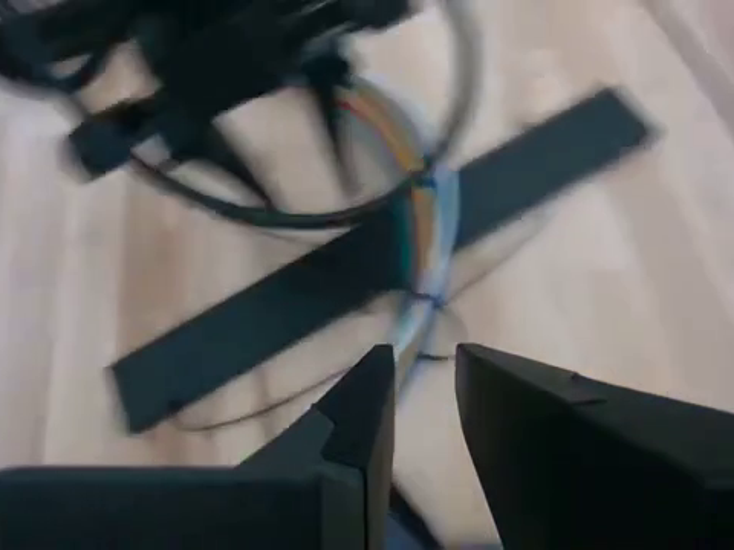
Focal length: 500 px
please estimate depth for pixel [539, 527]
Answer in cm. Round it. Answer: Roughly 7 centimeters
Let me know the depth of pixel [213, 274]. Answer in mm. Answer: Roughly 348 millimeters
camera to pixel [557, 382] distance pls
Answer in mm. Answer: Roughly 75 millimeters
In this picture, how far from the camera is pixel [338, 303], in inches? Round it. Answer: Roughly 13 inches
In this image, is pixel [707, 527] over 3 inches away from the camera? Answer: No
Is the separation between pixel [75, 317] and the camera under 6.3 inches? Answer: No
